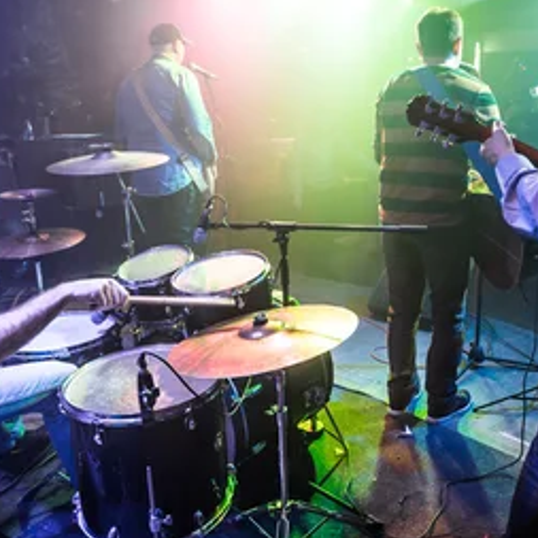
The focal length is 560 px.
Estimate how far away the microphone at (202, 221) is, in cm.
271.3
